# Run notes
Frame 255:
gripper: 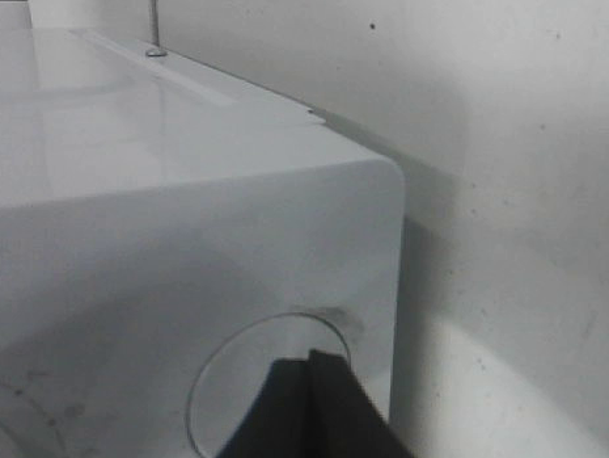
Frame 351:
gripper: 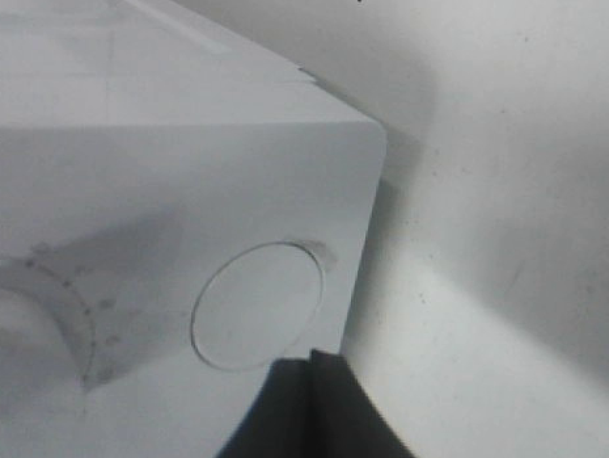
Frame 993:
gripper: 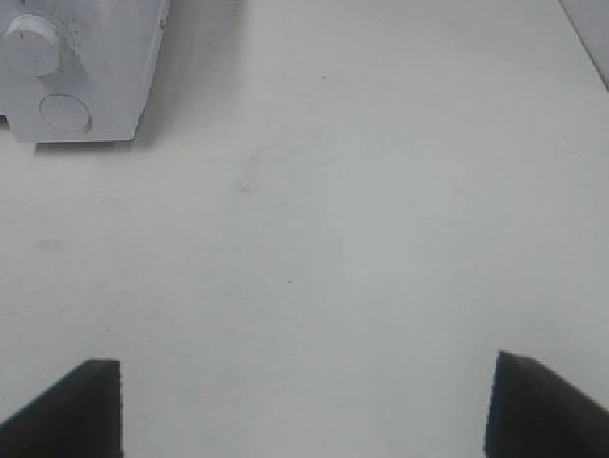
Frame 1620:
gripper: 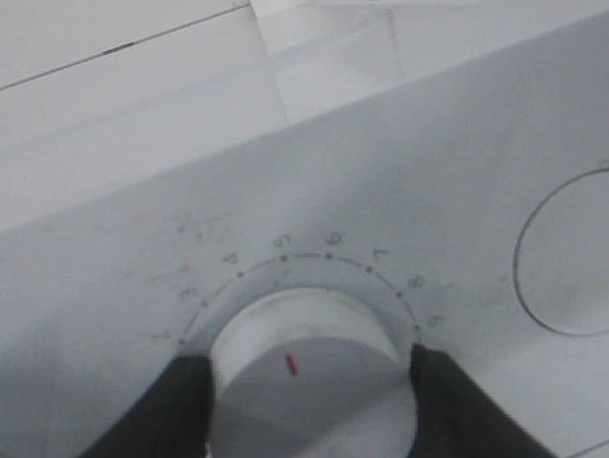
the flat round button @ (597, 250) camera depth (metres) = 0.134
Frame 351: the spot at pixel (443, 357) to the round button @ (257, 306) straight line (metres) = 0.053
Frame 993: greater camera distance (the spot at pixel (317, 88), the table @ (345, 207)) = spot at pixel (317, 88)
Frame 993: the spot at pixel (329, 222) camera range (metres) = 0.478
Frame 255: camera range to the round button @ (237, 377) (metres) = 0.128
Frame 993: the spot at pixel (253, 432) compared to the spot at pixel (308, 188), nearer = spot at pixel (253, 432)
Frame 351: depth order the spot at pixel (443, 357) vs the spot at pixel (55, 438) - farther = spot at pixel (443, 357)
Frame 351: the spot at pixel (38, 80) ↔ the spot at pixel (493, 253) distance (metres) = 0.106
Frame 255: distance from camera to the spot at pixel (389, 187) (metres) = 0.132
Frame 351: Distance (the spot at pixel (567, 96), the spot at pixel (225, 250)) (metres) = 0.077
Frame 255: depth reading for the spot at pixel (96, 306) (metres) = 0.111
